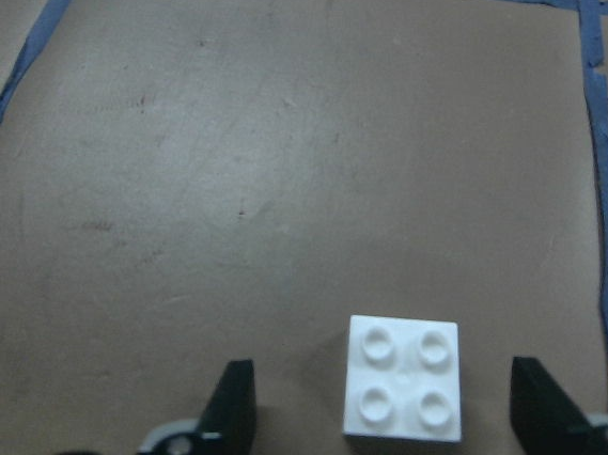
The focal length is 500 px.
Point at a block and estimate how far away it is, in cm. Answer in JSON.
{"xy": [402, 361], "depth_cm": 14.1}
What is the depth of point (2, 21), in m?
0.218
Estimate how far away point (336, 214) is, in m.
0.184
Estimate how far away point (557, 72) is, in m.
0.217
